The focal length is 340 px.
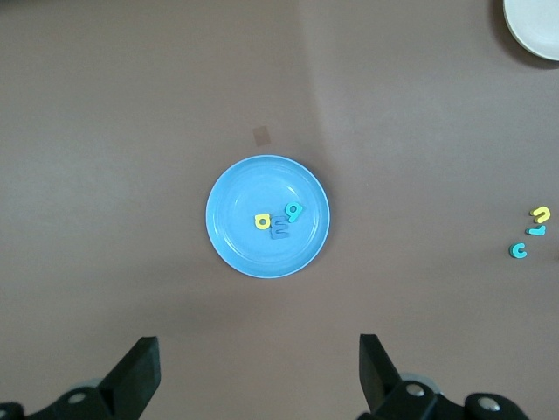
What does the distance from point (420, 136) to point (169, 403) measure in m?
0.626

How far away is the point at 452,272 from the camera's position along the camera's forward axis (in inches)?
22.21

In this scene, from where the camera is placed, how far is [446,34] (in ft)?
1.748

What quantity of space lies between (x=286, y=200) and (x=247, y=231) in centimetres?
8.2

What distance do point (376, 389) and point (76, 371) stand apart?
65.1cm

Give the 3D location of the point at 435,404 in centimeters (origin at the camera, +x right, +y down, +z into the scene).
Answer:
(4.5, 5.6, 9.8)

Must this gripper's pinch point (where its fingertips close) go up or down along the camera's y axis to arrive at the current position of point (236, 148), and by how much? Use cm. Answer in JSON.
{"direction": "up", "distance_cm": 16.9}

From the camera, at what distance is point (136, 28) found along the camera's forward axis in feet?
1.777

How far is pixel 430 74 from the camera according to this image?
1.767 feet

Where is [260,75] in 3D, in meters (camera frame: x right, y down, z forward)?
(-0.035, -0.222, 0.544)

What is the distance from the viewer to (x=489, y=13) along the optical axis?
0.528 meters

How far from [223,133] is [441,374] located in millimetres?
551

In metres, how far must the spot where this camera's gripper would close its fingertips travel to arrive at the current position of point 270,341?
0.443

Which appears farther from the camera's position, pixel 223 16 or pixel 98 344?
pixel 98 344

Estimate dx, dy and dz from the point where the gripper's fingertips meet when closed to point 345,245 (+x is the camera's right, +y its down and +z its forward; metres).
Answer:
(0.116, -0.010, 0.401)

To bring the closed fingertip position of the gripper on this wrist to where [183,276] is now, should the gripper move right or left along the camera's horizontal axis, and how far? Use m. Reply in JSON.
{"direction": "left", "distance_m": 0.156}

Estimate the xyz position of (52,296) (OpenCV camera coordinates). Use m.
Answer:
(-0.397, 0.142, 0.581)

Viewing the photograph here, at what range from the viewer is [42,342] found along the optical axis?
0.588 meters

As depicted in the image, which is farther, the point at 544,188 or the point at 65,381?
the point at 65,381

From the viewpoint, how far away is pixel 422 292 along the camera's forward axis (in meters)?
0.568

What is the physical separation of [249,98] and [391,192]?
0.279m

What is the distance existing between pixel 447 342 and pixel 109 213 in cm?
61.4

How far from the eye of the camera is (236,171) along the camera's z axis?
1.777 feet

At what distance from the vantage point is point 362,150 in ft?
1.811
